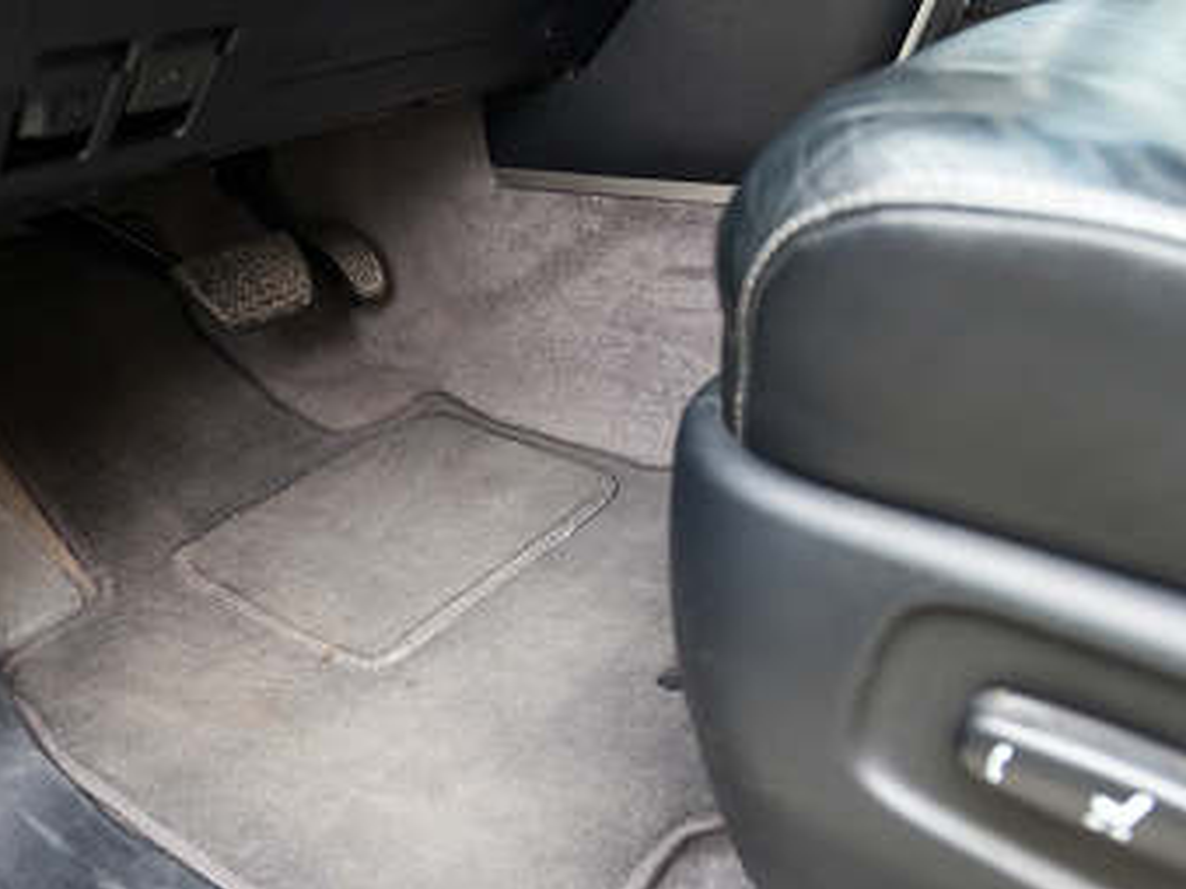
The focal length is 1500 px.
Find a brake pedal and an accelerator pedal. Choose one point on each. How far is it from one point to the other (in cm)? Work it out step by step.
Brake pedal: pixel (208, 274), depth ≈ 115.1 cm
Accelerator pedal: pixel (313, 236), depth ≈ 120.1 cm
Gap across the image ≈ 8.8 cm
Depth gap = 120.1 − 115.1 = 5.0 cm
Distance = √(gap across the image² + depth gap²) = √(8.8² + 5.0²) = 10.1 cm
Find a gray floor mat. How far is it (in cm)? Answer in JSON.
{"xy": [302, 740], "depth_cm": 86.1}
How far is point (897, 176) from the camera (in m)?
0.52
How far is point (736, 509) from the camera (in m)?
0.57
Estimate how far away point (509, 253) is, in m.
1.16
